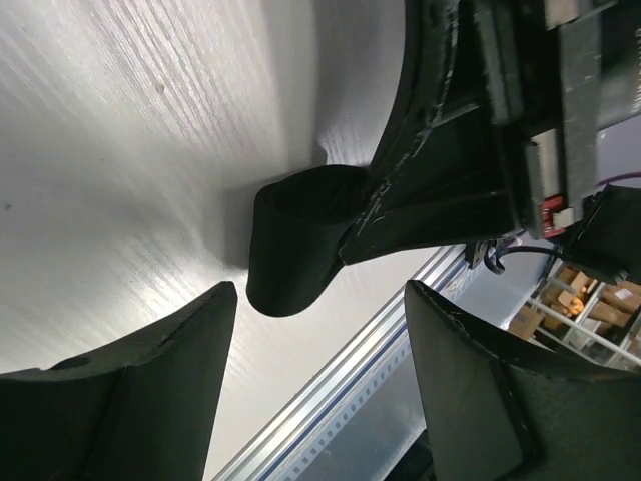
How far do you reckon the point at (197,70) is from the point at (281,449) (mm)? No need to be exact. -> 304mm
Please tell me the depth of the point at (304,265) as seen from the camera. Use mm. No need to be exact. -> 169mm
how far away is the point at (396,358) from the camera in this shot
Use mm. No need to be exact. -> 420mm
